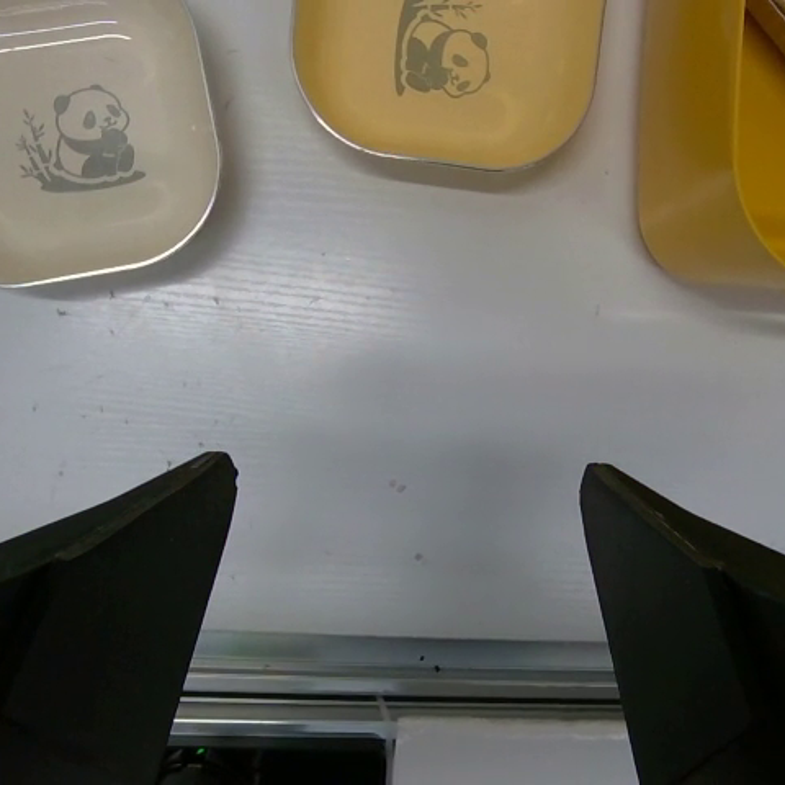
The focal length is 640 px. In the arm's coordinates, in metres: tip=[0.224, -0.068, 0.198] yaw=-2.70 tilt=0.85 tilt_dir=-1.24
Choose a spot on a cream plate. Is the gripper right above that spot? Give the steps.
Cream plate: at (64, 159)
Where the gripper would land: (374, 415)
Gap right in the image ≈ -0.151 m
Gap up in the image ≈ 0.125 m
Image right, in the arm's axes = (cos(yaw), sin(yaw)) = (cos(-2.70), sin(-2.70)) = (-0.904, -0.427)
Image up, in the arm's axes = (-sin(yaw), cos(yaw)) = (0.427, -0.904)
Move = gap right * image right + gap up * image up = -0.151 * (-0.904, -0.427) + 0.125 * (0.427, -0.904) = (0.190, -0.049) m
Goal = tip + move = (0.224, -0.068) + (0.190, -0.049) = (0.414, -0.117) m
Length of the move = sqrt(0.190^2 + (-0.049)^2) = 0.196 m
Lined up (within 0.02 m)? 0.196 >= 0.02, so no
